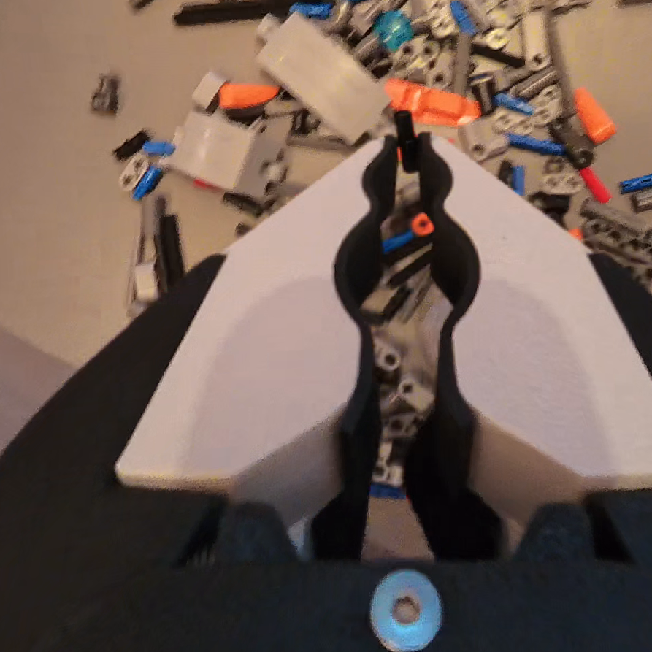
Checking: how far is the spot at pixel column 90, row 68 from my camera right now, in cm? Roughly 24.4 centimetres.
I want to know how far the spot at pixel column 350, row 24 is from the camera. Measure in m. It's roughly 0.213 metres from the lens.
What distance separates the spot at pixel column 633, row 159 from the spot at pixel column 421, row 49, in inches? Best guess: 3.7 inches.
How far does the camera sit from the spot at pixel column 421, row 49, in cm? Estimated at 20.8 centimetres.
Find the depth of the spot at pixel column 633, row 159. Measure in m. Its depth is about 0.208 metres.
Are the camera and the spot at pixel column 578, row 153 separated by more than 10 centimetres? Yes
